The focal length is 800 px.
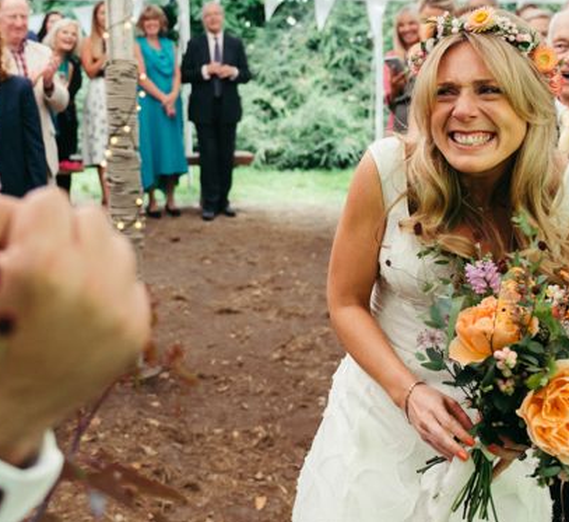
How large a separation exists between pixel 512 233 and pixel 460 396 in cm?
48

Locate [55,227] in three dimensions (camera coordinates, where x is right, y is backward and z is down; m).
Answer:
(-0.12, -0.44, -0.02)

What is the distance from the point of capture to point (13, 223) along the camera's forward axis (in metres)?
0.44

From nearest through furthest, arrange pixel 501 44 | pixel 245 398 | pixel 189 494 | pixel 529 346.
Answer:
pixel 529 346
pixel 501 44
pixel 189 494
pixel 245 398

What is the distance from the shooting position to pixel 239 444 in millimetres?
4494

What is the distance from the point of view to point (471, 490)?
1.87 meters

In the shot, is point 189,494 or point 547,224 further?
point 189,494

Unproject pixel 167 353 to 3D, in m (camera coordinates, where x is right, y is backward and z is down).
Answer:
(-0.09, -0.62, 0.07)

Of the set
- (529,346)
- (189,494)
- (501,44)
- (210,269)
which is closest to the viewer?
(529,346)

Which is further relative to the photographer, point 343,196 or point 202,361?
point 343,196

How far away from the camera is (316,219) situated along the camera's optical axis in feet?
33.7

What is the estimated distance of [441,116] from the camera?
215cm

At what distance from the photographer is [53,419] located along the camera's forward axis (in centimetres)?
50

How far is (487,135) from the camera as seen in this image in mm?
2094

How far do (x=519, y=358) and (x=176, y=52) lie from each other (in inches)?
359

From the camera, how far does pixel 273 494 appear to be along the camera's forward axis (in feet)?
13.3

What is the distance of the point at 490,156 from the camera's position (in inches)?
82.2

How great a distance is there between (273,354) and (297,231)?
381 centimetres

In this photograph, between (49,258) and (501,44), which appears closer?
(49,258)

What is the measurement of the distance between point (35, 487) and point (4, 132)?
14.6 ft

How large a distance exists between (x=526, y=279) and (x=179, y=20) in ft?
31.0

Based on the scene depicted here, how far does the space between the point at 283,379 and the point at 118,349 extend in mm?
4893

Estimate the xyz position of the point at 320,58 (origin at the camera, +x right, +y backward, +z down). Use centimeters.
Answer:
(74, -1611, -413)
